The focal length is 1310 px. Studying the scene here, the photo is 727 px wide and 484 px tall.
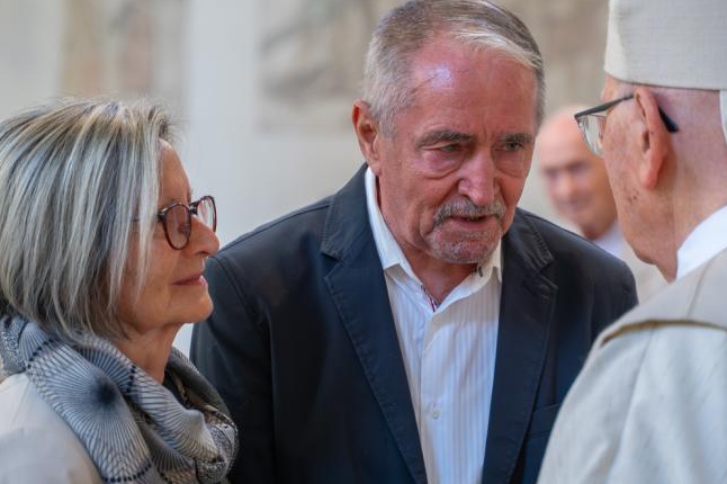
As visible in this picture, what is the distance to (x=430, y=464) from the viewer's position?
7.31 feet

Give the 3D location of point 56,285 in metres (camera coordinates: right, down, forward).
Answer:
(-0.43, 0.06, 1.86)

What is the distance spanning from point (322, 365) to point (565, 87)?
498 centimetres

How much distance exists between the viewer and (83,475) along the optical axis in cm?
174

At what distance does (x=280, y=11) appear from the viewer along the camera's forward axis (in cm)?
752

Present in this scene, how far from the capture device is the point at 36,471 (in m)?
1.69

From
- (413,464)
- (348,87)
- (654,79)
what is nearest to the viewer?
(654,79)

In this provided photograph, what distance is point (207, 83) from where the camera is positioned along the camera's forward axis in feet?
25.1

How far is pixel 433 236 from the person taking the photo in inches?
89.1

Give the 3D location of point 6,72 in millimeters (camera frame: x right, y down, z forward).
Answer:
(-2170, -1030, 8038)

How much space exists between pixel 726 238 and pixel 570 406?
29 cm

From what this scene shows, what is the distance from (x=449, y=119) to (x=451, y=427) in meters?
0.53

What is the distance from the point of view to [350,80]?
739cm

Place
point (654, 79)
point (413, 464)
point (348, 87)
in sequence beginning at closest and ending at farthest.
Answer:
point (654, 79) → point (413, 464) → point (348, 87)

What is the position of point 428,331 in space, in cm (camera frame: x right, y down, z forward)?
(11, 16, 229)

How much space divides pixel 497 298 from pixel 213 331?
51 centimetres

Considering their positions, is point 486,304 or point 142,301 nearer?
point 142,301

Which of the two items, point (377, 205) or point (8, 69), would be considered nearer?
point (377, 205)

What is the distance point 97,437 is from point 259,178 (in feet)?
19.0

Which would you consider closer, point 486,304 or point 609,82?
point 609,82

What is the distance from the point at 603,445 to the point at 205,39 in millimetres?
6483

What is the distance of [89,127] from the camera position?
6.25 ft

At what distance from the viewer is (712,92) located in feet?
5.34
